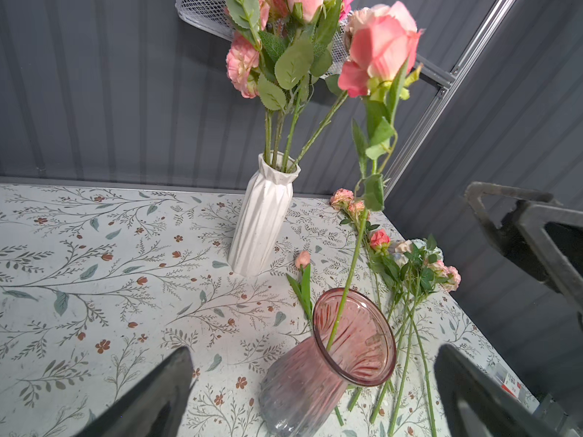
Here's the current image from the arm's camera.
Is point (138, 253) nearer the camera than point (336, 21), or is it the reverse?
Pretty sure it's point (336, 21).
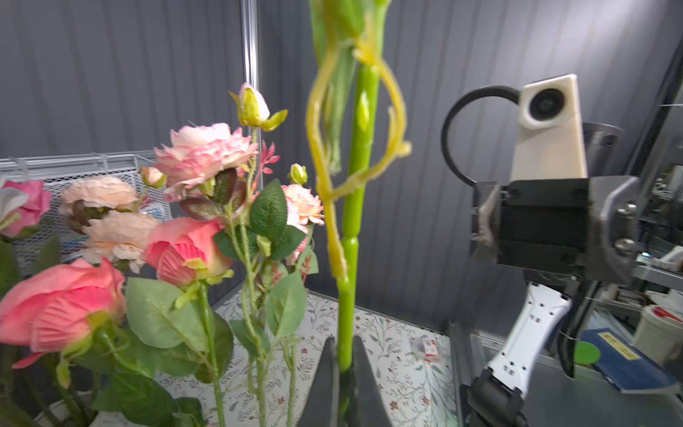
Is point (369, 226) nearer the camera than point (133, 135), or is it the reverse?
Pretty sure it's point (133, 135).
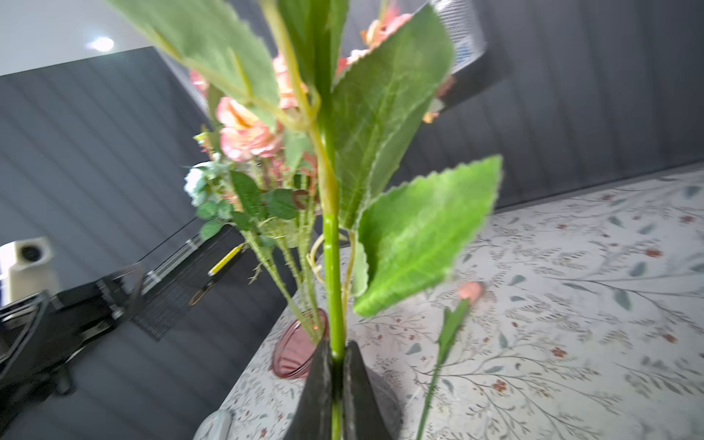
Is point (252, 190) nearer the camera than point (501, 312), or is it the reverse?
Pretty sure it's point (252, 190).
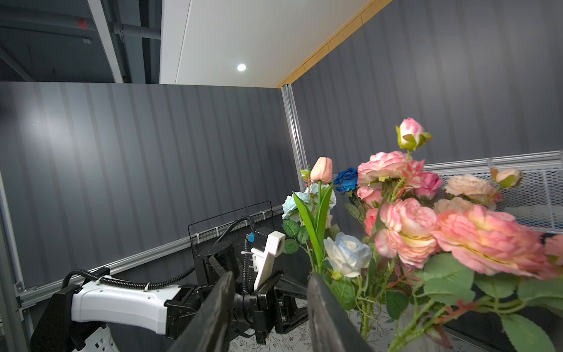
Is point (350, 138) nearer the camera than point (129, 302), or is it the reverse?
Pretty sure it's point (129, 302).
